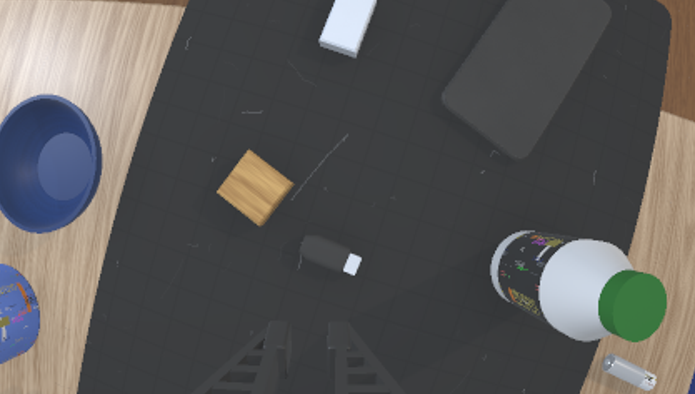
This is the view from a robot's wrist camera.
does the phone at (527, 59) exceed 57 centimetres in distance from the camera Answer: Nope.
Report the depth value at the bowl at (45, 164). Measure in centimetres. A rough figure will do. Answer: Around 31 centimetres.
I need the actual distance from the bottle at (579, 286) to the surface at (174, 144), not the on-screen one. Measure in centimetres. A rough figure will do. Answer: Around 26 centimetres.
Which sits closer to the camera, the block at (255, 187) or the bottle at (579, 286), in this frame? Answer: The bottle.
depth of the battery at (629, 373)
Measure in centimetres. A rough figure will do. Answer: Around 30 centimetres.
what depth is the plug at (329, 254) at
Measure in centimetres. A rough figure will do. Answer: Around 30 centimetres.
